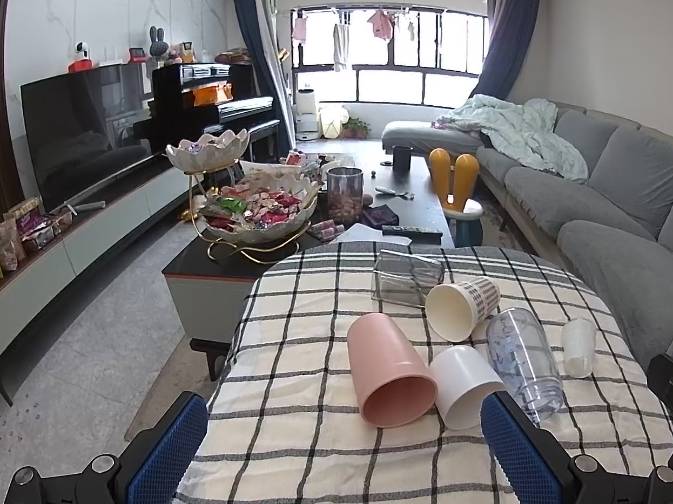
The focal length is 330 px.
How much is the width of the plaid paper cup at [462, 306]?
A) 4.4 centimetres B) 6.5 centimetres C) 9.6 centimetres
B
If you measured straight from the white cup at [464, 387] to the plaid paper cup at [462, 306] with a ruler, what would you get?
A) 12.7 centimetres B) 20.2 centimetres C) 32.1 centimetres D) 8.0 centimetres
A
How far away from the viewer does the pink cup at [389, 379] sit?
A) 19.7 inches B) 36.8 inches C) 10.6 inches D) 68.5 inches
C
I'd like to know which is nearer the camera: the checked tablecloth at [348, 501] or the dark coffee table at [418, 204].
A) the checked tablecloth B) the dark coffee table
A
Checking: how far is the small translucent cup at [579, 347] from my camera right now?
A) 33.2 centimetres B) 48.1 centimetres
A
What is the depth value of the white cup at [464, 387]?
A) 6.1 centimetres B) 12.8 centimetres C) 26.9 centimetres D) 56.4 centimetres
C
